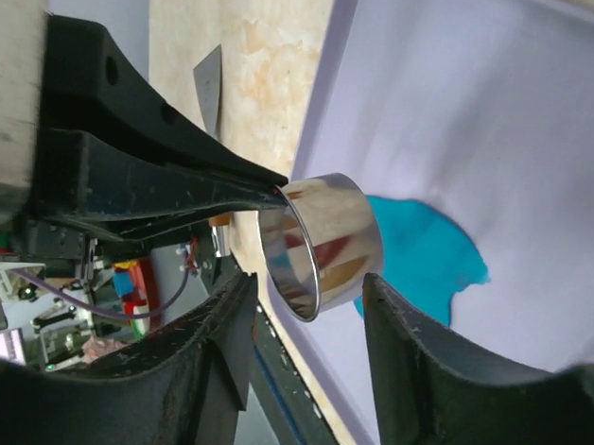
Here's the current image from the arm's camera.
camera to pixel (162, 145) distance pls
In millimetres, please.
Answer: 140
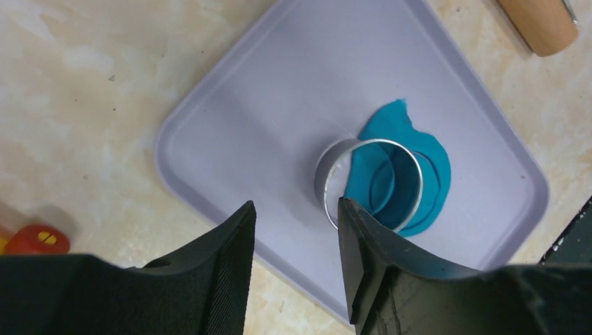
camera to pixel (334, 279) distance pls
In millimetres, please.
Answer: 247
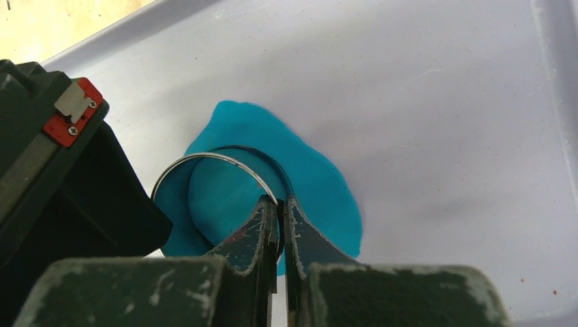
camera to pixel (301, 215) distance pls
In millimetres, please.
Answer: 119
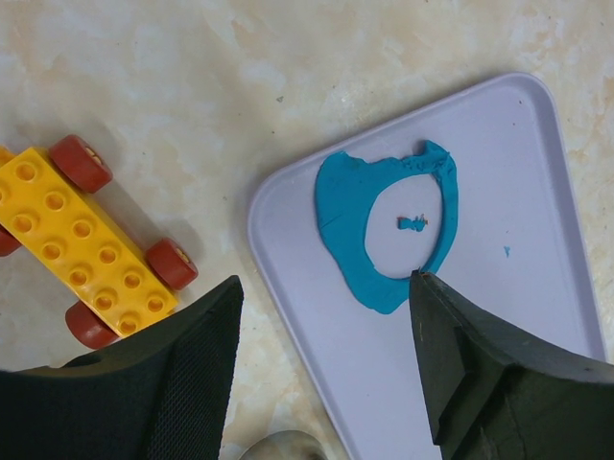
camera to pixel (153, 275) distance pls
In millimetres, please.
Answer: 209
